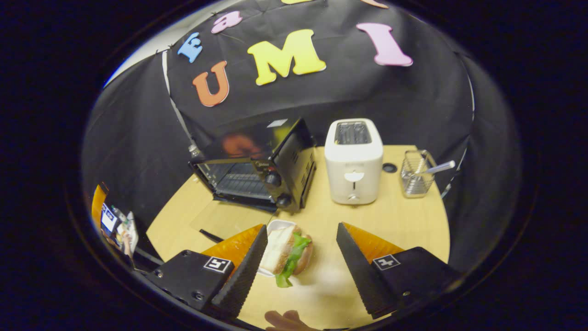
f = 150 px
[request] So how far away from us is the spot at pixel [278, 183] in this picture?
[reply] 29.3 cm.
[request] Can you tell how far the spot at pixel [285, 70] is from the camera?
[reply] 53.5 cm.
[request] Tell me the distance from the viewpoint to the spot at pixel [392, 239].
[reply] 23.5 cm.
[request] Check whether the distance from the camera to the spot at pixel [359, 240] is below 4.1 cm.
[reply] No.
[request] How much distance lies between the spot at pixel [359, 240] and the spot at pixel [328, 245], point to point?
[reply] 21.1 cm.
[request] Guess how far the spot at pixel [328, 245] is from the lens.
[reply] 27.0 cm.
